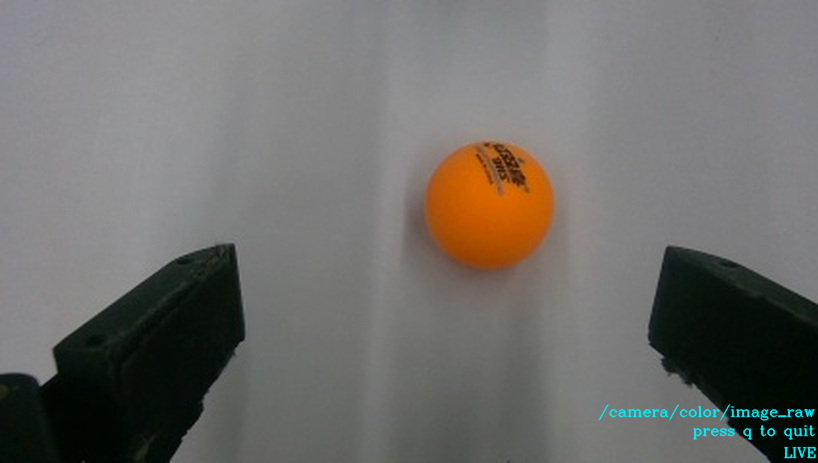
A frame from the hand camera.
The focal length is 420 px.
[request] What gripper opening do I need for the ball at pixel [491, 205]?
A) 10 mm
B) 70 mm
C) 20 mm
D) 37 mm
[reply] D
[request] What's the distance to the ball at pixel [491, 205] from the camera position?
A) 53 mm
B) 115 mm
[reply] B
